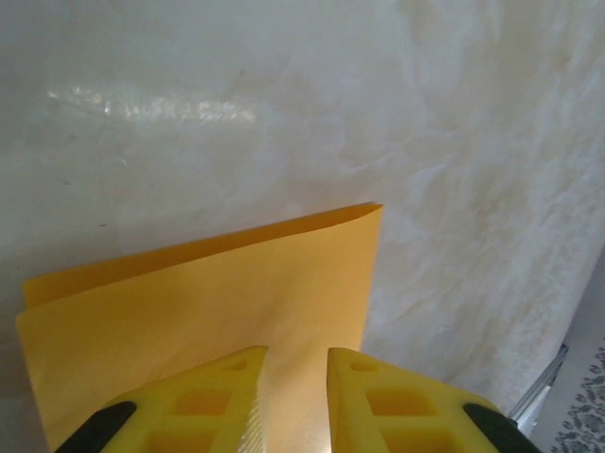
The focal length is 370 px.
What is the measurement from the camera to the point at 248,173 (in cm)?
8.7

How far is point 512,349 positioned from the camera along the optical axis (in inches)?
13.35

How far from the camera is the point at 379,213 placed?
124mm

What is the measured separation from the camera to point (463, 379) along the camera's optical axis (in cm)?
26.7

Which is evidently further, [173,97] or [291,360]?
[291,360]

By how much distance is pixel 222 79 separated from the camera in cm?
7.5

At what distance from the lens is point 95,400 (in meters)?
0.08

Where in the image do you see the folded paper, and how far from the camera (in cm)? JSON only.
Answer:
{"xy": [208, 293], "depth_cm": 8.6}

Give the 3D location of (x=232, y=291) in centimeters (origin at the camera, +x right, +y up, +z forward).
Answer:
(-1.6, -1.5, 9.1)

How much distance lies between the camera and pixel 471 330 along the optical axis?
23.9 centimetres

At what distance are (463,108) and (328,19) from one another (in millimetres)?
76

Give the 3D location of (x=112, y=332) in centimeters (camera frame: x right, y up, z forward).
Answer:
(-3.7, -2.1, 7.4)

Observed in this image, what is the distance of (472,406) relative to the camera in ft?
0.21

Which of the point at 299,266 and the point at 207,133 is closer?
the point at 207,133

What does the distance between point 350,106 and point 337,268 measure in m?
0.05

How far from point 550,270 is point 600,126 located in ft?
0.41

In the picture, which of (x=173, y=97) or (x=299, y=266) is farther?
(x=299, y=266)

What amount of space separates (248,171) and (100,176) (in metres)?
0.03
